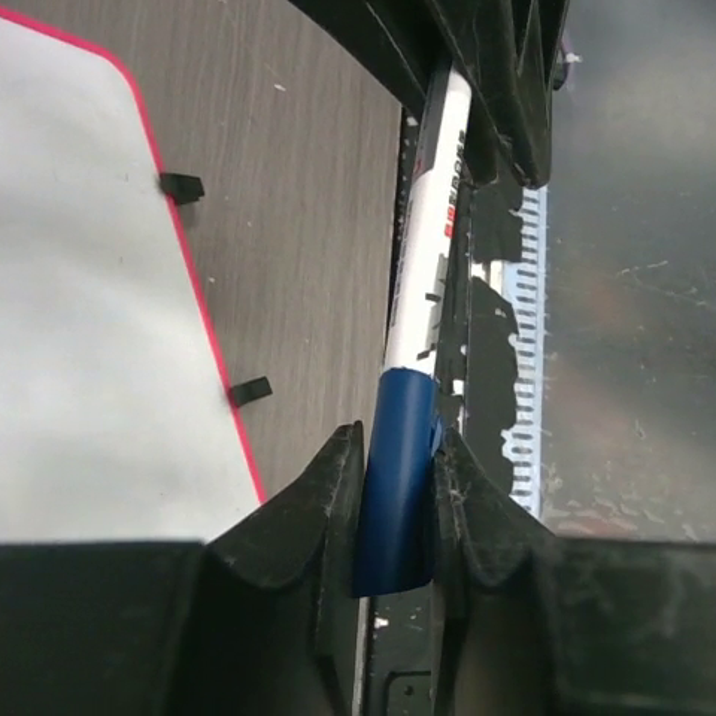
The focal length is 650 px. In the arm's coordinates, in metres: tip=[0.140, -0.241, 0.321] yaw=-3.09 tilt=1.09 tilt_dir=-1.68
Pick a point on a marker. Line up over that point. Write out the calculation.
Marker: pixel (390, 563)
Where the gripper would land: (390, 439)
Error right in the image ≈ -0.010 m
Error up in the image ≈ -0.024 m
Image right, in the arm's axes = (cos(yaw), sin(yaw)) = (cos(-3.09), sin(-3.09)) = (-0.999, -0.052)
Image up, in the arm's axes = (-sin(yaw), cos(yaw)) = (0.052, -0.999)
Move = error right × image right + error up × image up = -0.010 × (-0.999, -0.052) + (-0.024) × (0.052, -0.999) = (0.009, 0.024) m
Goal = tip + move = (0.140, -0.241) + (0.009, 0.024) = (0.149, -0.217) m
Length of the move = √(0.009² + 0.024²) = 0.026 m
Already lined up (within 0.02 m)? 0.026 ≥ 0.02, so no
